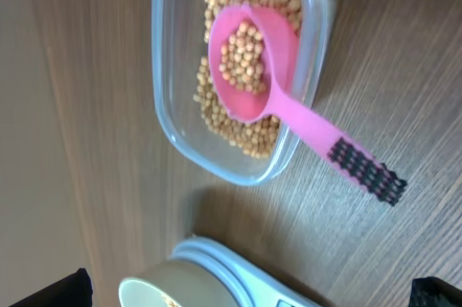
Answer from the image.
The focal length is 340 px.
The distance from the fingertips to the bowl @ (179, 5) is 0.20 m.
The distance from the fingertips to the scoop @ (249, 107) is 0.17 m.
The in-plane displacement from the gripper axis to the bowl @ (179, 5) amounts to 0.05 m left and 0.08 m up.
